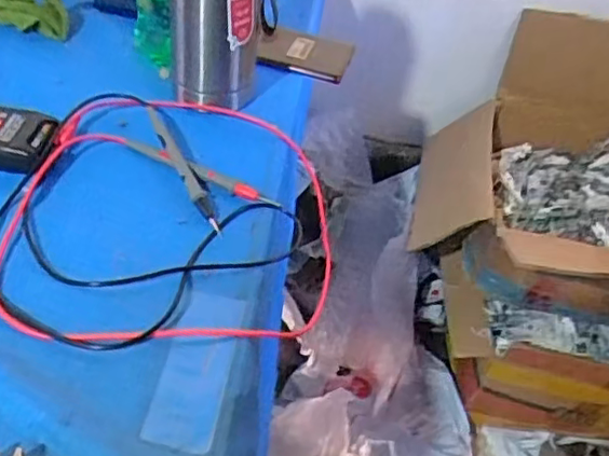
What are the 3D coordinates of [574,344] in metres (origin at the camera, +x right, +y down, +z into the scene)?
(0.380, 0.163, 0.940)

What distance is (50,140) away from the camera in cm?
52.8

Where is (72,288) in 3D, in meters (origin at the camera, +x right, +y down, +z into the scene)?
(-0.160, 0.042, 0.450)

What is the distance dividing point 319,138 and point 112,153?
52.5cm

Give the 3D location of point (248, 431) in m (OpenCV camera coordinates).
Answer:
(-0.035, 0.126, 0.410)

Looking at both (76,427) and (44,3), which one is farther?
(44,3)

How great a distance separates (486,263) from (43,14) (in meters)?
0.65

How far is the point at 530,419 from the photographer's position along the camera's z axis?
1.05 metres

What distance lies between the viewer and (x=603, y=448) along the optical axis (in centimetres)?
108.4

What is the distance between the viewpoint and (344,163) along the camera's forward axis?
1.08m

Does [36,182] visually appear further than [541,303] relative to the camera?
No

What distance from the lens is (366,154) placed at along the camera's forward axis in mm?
1113

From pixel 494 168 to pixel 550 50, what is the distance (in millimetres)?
205

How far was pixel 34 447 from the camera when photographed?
369 mm

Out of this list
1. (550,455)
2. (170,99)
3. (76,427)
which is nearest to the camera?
(76,427)

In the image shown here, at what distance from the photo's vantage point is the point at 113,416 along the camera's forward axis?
0.39 meters

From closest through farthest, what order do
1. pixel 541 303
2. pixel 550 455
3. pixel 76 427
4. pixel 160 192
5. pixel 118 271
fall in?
pixel 76 427 < pixel 118 271 < pixel 160 192 < pixel 541 303 < pixel 550 455

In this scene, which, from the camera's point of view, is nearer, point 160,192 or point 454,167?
point 160,192

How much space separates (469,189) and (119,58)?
0.69 meters

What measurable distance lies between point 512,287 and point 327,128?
1.205 feet

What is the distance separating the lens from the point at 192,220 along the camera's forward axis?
504mm

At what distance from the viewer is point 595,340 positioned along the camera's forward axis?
944 millimetres

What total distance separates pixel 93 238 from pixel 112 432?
6.22 inches
